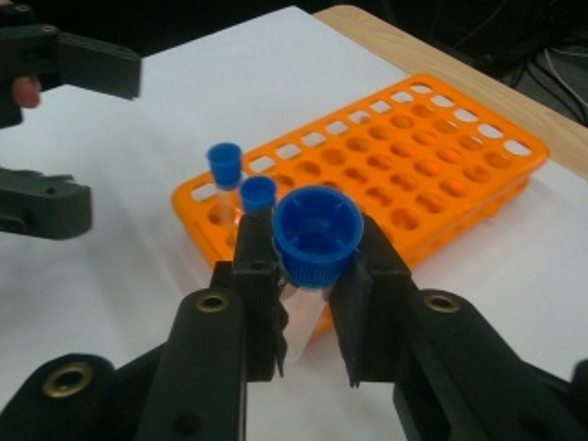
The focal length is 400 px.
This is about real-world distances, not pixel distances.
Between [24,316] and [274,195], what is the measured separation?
205mm

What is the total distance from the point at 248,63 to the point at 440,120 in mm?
232

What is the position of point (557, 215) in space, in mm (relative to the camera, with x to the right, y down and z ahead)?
(199, -3, 316)

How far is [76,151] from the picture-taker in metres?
0.351

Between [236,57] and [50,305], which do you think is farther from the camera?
[236,57]

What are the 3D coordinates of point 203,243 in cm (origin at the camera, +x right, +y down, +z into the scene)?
(-5.5, 1.4, 23.7)

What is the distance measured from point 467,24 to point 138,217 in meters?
1.436

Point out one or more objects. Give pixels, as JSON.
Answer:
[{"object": "blue-capped clear test tube", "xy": [316, 241]}]

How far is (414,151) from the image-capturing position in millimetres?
290

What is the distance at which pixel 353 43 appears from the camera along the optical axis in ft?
1.546

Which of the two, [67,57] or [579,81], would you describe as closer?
[67,57]

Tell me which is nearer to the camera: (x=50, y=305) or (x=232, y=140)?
(x=50, y=305)

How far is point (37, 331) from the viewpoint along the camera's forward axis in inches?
9.68

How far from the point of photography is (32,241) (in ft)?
0.949

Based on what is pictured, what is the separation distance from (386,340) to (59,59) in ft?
0.669

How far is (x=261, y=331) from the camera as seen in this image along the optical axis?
77 millimetres

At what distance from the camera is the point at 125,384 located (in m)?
0.060

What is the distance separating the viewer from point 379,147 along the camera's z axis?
28.7 cm
